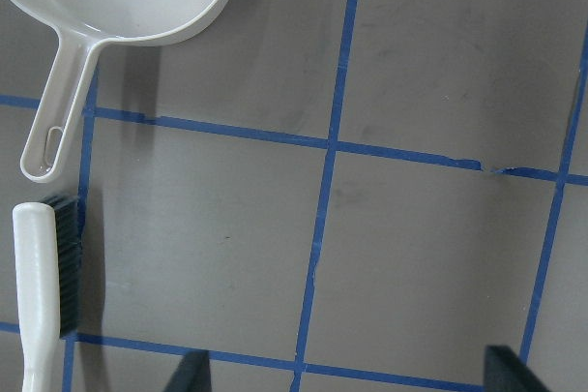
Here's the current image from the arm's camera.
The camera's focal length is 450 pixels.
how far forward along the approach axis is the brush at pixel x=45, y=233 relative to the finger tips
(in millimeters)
248 millimeters.
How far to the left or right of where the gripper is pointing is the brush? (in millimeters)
255 millimeters to the left.
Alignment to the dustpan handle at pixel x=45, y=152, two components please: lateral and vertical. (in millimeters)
260 millimeters to the left, then 74 millimeters up.
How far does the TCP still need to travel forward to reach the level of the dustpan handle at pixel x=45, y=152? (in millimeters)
263 millimeters.
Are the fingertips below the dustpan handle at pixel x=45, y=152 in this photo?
Yes.
